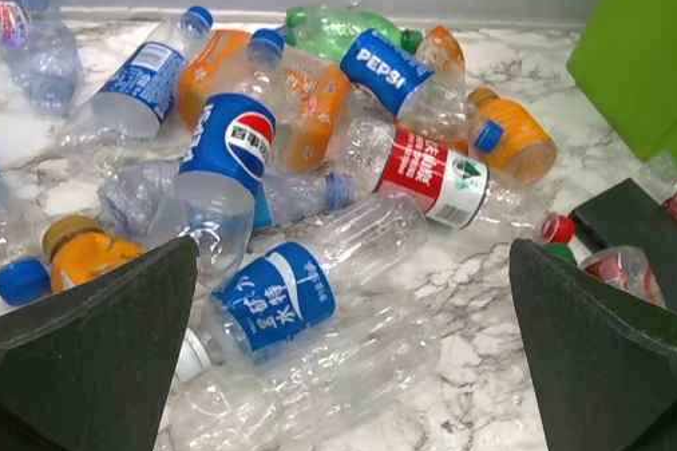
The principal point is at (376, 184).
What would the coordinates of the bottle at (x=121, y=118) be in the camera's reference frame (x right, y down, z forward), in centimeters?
(-22.0, -5.7, 45.0)

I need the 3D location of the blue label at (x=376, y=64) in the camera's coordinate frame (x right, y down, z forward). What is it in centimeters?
(0.0, -11.5, 50.4)

